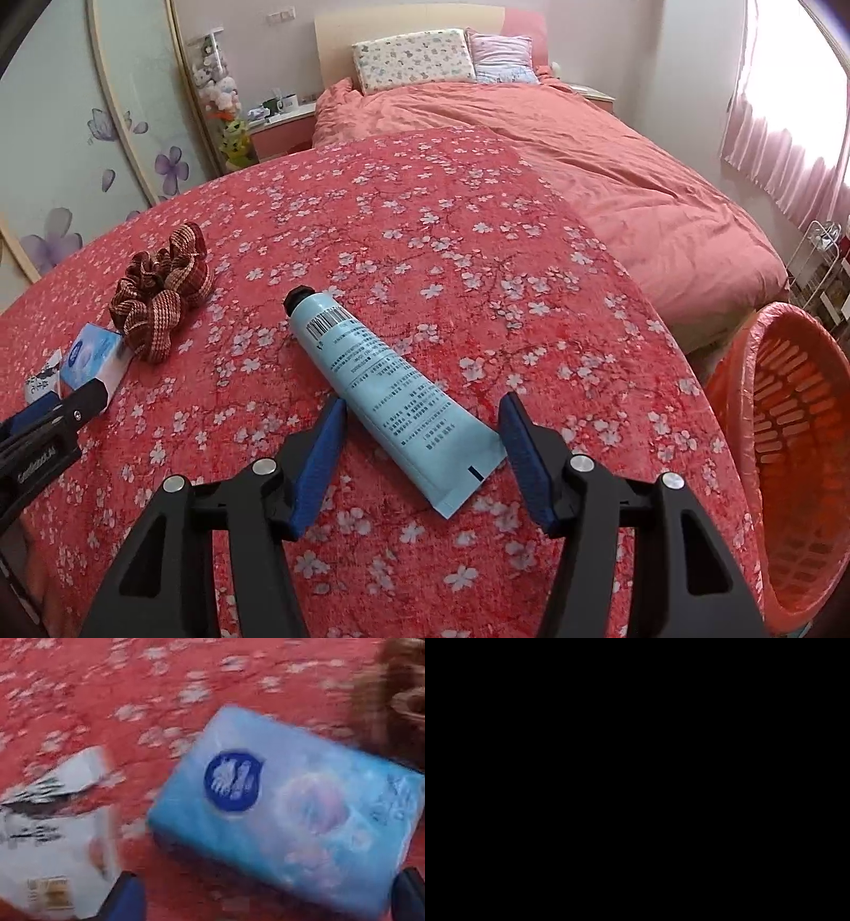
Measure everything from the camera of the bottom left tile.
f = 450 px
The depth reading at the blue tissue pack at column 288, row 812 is 127 mm.
